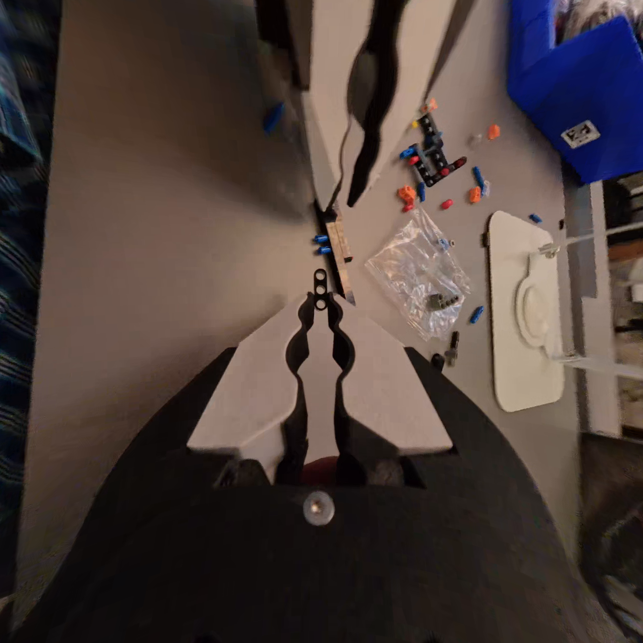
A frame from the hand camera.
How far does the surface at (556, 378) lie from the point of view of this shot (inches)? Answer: About 14.0 in from the camera.
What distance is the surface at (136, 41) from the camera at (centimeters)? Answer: 14.3 cm or so.
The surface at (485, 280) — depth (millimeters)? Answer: 294 mm from the camera.
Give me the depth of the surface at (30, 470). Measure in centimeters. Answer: 11.2 cm, roughly.
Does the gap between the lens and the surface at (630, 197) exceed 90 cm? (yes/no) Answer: yes
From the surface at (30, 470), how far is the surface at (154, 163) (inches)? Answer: That's roughly 6.0 in.
